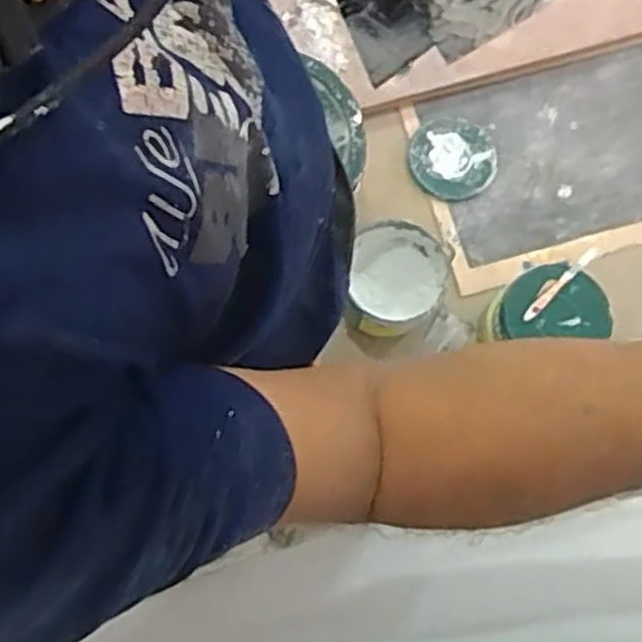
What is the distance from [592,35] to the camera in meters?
1.460

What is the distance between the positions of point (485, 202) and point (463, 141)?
12.7cm

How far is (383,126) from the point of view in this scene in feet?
4.892

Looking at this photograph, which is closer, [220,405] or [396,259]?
[220,405]

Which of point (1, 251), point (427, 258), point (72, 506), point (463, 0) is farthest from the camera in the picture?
point (427, 258)

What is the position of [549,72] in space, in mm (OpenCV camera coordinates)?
(447, -487, 1506)

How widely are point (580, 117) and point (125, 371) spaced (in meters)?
1.447

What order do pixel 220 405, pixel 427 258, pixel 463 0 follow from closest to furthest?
pixel 220 405, pixel 463 0, pixel 427 258

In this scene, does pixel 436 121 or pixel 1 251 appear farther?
pixel 436 121

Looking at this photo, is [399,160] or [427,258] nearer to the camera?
[427,258]

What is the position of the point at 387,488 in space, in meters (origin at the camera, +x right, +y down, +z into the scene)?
(0.030, 0.075, 0.354)

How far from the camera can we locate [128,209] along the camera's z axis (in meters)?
0.241

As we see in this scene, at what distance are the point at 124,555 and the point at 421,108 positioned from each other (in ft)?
4.453

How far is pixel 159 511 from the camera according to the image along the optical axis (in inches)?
10.16

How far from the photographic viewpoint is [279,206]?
0.386m

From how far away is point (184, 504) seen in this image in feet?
0.872

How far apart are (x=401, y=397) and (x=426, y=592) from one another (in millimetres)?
413

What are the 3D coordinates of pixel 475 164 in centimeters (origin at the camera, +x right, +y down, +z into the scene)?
(29.4, -29.8, 146.5)

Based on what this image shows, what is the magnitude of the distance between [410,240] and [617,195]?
431 millimetres

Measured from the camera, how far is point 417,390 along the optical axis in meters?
0.351

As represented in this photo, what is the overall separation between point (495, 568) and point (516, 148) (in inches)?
39.81

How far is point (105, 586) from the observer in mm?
248

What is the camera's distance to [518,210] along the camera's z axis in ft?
4.774
